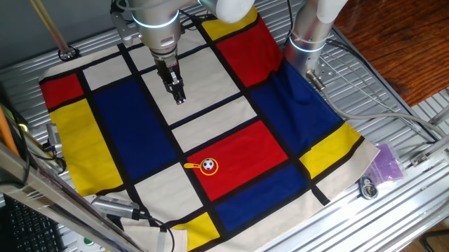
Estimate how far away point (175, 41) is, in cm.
74.6
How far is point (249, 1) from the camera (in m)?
0.643
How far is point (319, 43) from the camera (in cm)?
105.2
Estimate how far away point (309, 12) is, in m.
0.957
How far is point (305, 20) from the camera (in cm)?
98.8
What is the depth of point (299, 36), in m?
1.045
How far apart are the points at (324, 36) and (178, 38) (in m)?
0.515
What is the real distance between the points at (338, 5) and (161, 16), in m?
0.536
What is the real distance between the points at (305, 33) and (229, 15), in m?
0.464
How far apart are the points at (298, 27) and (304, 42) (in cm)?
5.3
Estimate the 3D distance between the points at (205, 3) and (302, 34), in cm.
48.4
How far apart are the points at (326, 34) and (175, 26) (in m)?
0.542
